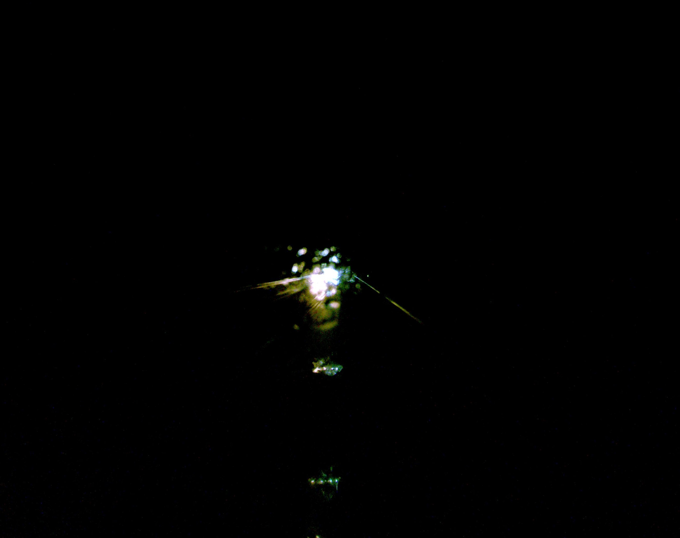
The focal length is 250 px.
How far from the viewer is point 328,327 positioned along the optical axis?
6.80 m

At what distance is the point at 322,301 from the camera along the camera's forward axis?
1256 cm

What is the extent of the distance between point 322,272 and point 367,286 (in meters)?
14.3

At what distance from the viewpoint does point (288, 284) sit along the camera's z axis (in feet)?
84.1

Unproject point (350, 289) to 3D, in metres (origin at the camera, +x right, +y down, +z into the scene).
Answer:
(0.43, 1.66, 19.16)

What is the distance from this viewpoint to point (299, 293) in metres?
16.2

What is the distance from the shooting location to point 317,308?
32.9 feet

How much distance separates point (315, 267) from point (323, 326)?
29.0 m

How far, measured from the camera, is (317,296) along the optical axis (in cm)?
1517

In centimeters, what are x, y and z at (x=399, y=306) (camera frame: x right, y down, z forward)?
(222, 156, 1024)

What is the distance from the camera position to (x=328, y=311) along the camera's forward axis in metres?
9.29

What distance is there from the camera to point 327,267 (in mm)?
35934

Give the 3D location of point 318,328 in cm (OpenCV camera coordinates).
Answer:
(-71, 160, 679)

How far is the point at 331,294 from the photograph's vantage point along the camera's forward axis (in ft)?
51.8
